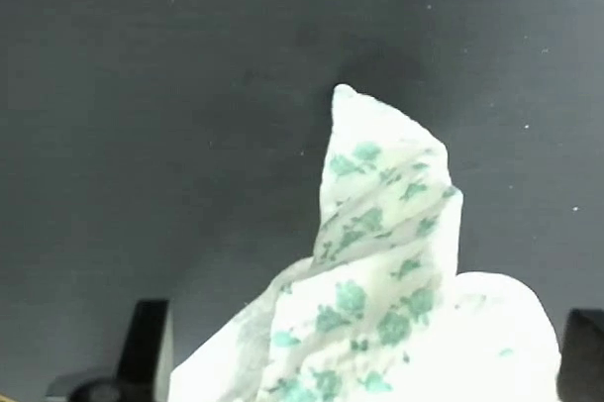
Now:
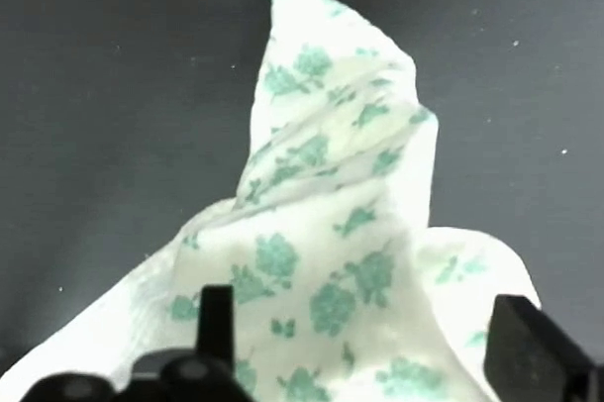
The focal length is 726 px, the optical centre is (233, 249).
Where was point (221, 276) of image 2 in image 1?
[310, 313]
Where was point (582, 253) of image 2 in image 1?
[600, 292]
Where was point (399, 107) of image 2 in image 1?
[434, 185]
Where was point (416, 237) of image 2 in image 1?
[449, 278]
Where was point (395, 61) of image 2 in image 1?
[431, 148]
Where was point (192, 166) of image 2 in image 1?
[271, 233]
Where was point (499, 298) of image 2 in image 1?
moved
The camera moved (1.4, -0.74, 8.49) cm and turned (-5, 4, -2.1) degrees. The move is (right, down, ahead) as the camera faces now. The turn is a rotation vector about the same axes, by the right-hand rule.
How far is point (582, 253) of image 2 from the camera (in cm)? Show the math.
In image 1: (600, 292)
Lens distortion: small
Corrected for the turn = (600, 292) rotated by (5, -4, 2.1) degrees = (537, 240)
Parallax in x = 537 - 582 = -45 px
Pixels from centre = 537 - 233 = 304 px
Depth = (focal length · move right - pixels from centre · move ahead) / parallax = (726 · 1.4 - 304 · 8.49) / (-45) = (1016.4 - 2580.96) / (-45) = -1564.56 / (-45) = 34.8 cm
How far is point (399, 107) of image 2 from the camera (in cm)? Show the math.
In image 1: (434, 185)
Lens distortion: small
Corrected for the turn = (434, 185) rotated by (5, -4, 2.1) degrees = (386, 129)
Parallax in y = 129 - 107 = 22 px
Pixels from centre = 129 - 249 = -120 px
Depth = (focal length · move down - pixels from centre · move ahead) / parallax = (726 · (-0.74) - (-120) · 8.49) / 22 = (-537.24 - (-1018.8)) / 22 = 481.56 / 22 = 21.9 cm
